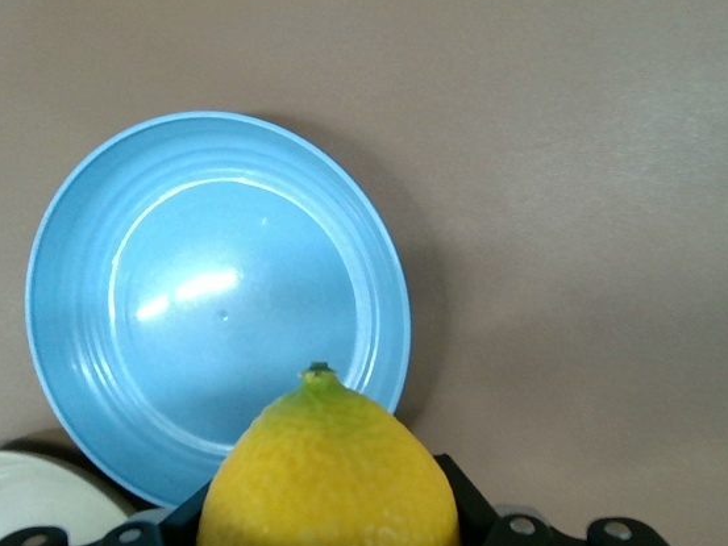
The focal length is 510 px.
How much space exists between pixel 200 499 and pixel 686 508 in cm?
23.1

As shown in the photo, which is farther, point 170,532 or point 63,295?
point 63,295

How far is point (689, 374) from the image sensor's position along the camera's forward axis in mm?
229

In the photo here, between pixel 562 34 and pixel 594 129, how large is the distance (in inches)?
1.77

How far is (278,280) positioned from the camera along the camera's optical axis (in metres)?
0.255

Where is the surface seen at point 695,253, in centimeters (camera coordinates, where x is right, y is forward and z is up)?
(15.0, 22.4, 0.9)

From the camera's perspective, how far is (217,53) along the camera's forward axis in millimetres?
260

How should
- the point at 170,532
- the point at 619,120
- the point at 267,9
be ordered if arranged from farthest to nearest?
1. the point at 267,9
2. the point at 619,120
3. the point at 170,532

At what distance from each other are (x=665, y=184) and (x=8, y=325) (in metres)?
0.359

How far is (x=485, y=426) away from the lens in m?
0.250

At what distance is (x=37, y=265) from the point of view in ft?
0.845

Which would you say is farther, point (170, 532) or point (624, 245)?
point (624, 245)

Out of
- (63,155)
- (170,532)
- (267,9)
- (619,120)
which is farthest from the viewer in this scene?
(63,155)

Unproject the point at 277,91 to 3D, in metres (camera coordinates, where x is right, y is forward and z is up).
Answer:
(-0.043, 0.256, 0.090)

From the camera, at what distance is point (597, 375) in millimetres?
237

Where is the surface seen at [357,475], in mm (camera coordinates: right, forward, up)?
(-1, 98, -39)

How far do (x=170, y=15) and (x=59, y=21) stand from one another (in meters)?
0.064

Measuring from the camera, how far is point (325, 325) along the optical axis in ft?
0.822

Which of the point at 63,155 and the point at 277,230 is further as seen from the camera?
the point at 63,155

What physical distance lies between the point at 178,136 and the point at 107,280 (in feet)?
0.290

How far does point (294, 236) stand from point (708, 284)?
0.193 m

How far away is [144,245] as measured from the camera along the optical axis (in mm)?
269

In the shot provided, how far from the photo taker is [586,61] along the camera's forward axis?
0.226m
